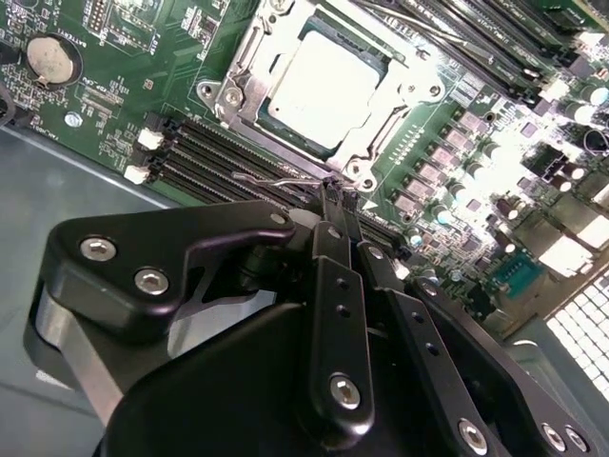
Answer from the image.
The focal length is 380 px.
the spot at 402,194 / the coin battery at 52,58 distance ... 0.179m
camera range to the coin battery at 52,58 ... 0.167m
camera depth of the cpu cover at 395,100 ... 0.179m
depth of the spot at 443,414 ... 0.067m
